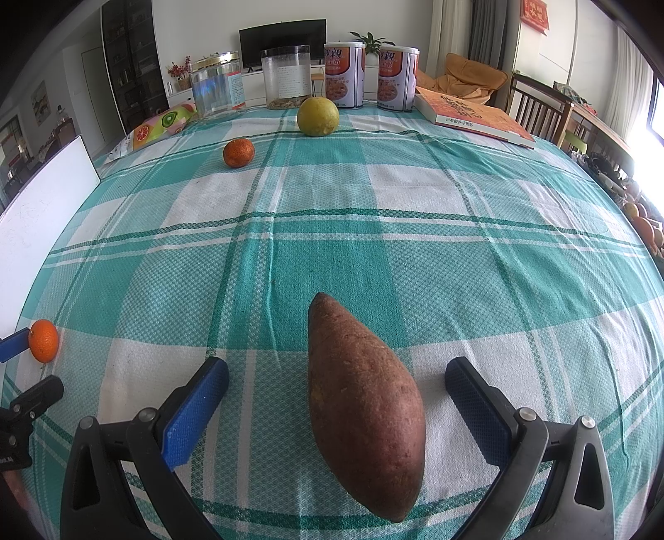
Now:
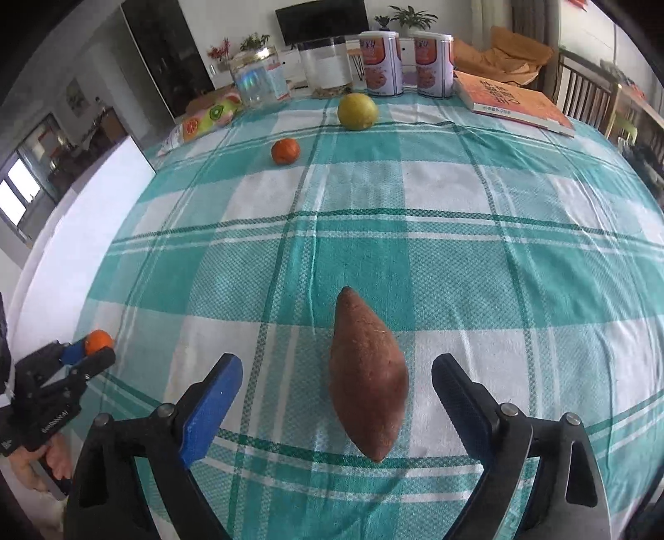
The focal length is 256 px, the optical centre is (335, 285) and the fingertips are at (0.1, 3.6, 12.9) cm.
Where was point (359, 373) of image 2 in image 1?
[363, 406]
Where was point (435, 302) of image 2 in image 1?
[427, 310]
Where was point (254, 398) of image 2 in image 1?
[205, 450]
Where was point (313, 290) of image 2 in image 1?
[272, 303]
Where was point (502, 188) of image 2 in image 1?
[476, 191]
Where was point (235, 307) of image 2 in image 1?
[173, 327]
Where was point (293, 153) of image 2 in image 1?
[247, 154]
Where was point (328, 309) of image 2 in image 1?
[294, 326]
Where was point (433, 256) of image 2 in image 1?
[416, 259]
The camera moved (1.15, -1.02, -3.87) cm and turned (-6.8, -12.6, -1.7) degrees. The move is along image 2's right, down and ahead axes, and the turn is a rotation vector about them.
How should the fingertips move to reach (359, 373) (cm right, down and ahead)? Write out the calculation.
In image 1: (363, 406)
Lens distortion: small
With the camera's turn undone = (363, 406) rotated by (6.8, 12.6, 1.7) degrees = (416, 377)
Parallax in x = 416 - 359 = 57 px
Pixels from centre = 416 - 335 = 81 px
Depth = (focal length × move right - pixels from centre × move ahead) / parallax = (256 × 1.15 - 81 × (-3.87)) / 57 = (294.4 - (-313.47)) / 57 = 607.87 / 57 = 10.7 cm
Right of the camera ≈ 1.0 cm
Down from the camera ≈ 3.8 cm
Offset = (right, down, depth) - fingertips = (1.0, 3.8, 10.7) - (0.1, 3.6, 12.9) = (0.9, 0.2, -2.2) cm
Would closing now pinch that exact spot? yes
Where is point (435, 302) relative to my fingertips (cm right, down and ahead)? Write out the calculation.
In image 1: (427, 310)
Lens distortion: small
With the camera's turn undone = (427, 310) rotated by (6.8, 12.6, 1.7) degrees = (496, 284)
Parallax in x = 496 - 435 = 61 px
Pixels from centre = 496 - 335 = 161 px
Depth = (focal length × move right - pixels from centre × move ahead) / parallax = (256 × 1.15 - 161 × (-3.87)) / 61 = (294.4 - (-623.07)) / 61 = 917.47 / 61 = 15.0 cm
Right of the camera ≈ 6.2 cm
Down from the camera ≈ 1.0 cm
Offset = (right, down, depth) - fingertips = (6.2, 1.0, 15.0) - (0.1, 3.6, 12.9) = (6.1, -2.6, 2.1) cm
Would closing now pinch that exact spot? no
